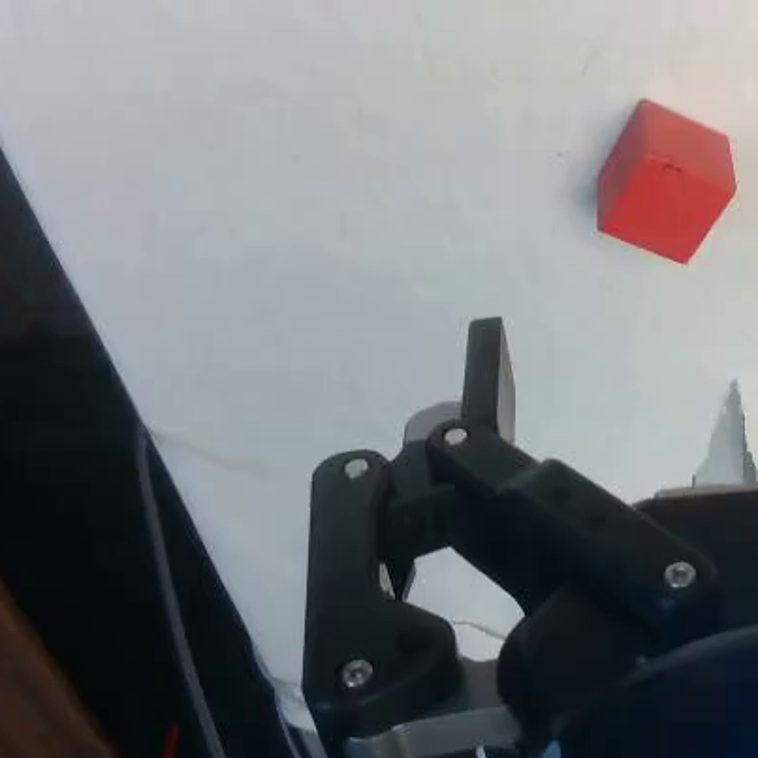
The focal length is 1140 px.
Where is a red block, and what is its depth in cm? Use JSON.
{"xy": [668, 183], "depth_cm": 53.6}
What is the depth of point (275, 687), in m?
0.951
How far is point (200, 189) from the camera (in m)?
0.603
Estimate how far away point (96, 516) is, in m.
1.461
